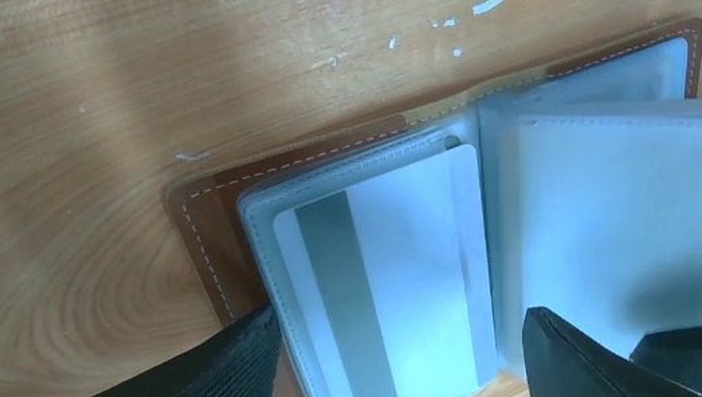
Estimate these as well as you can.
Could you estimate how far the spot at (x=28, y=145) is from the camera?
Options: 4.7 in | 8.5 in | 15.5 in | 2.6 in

4.7 in

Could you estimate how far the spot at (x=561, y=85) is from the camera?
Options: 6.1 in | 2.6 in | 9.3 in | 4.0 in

6.1 in

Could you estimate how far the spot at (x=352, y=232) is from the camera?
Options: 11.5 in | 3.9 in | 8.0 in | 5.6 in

5.6 in

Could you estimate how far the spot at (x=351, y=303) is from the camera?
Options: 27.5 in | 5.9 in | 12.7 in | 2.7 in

5.9 in

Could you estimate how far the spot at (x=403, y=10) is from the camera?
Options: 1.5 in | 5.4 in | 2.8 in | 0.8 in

5.4 in

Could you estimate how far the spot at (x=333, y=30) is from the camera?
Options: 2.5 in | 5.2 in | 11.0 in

5.2 in

